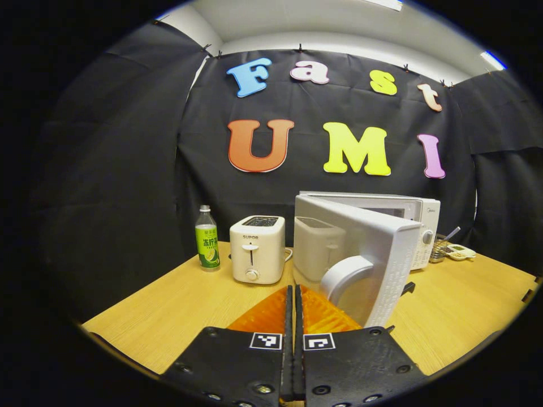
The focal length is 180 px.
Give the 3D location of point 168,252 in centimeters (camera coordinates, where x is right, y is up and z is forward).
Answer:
(-48.3, -24.8, 70.5)

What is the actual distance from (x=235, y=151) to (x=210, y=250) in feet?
1.705

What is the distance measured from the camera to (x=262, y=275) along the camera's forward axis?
38.5cm

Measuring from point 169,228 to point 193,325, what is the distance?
0.612 meters

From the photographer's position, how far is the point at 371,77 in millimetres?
684

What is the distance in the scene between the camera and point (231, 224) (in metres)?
0.783

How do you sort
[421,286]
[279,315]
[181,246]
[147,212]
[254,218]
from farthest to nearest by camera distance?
1. [181,246]
2. [147,212]
3. [254,218]
4. [421,286]
5. [279,315]

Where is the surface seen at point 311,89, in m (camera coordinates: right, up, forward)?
(0.174, 0.668, 0.735)

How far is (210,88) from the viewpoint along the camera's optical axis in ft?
2.543

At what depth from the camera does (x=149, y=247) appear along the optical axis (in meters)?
0.617

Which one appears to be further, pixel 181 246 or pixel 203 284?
pixel 181 246

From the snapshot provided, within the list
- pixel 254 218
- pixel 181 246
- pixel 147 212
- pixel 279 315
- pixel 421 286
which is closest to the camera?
pixel 279 315

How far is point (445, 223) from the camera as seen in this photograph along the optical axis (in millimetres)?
641

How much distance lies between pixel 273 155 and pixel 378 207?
1.733 feet

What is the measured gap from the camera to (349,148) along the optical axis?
0.724 metres

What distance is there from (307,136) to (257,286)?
0.693m

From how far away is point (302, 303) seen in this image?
0.351 feet

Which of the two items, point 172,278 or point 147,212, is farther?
point 147,212

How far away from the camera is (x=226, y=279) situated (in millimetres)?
406

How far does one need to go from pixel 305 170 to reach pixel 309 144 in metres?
0.140

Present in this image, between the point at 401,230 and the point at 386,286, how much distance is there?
0.047 metres

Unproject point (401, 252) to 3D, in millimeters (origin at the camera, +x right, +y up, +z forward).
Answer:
(84, -38, 92)

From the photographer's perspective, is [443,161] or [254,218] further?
[443,161]
